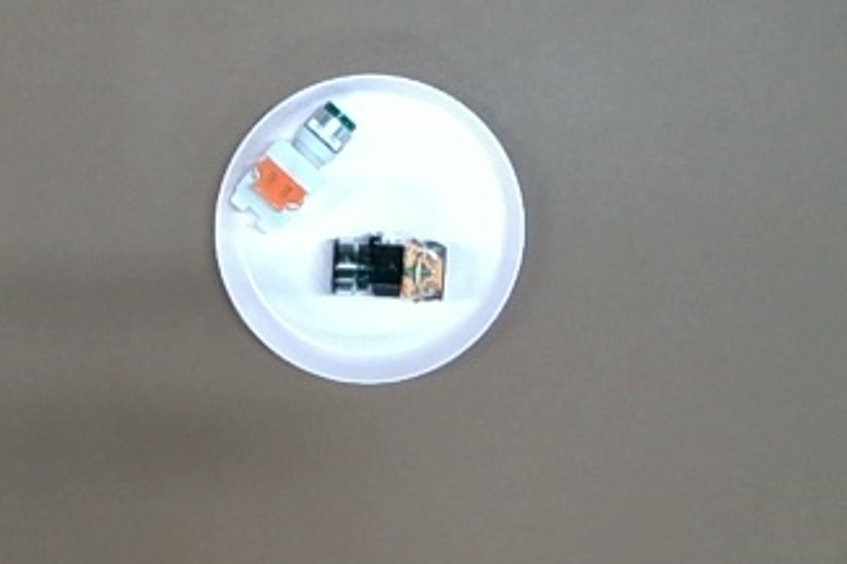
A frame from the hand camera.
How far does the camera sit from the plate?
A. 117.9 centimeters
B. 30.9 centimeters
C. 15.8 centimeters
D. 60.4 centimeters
D
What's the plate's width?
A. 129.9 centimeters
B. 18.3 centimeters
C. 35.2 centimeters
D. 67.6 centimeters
B
